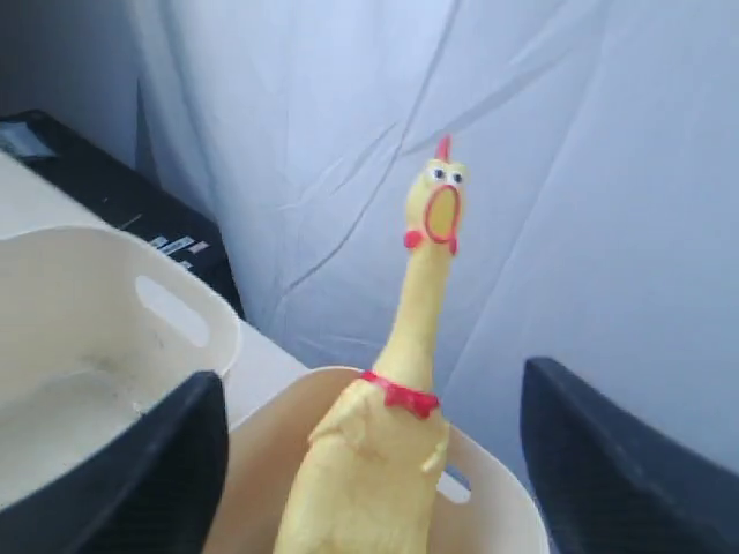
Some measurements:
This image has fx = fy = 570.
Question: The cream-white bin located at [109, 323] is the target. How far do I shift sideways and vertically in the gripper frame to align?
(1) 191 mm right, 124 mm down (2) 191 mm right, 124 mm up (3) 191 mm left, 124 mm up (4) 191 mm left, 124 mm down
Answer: 4

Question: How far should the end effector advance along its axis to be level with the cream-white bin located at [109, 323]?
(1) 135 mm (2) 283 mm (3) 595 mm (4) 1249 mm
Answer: 2

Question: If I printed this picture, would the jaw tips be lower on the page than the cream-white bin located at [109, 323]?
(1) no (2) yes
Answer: 2

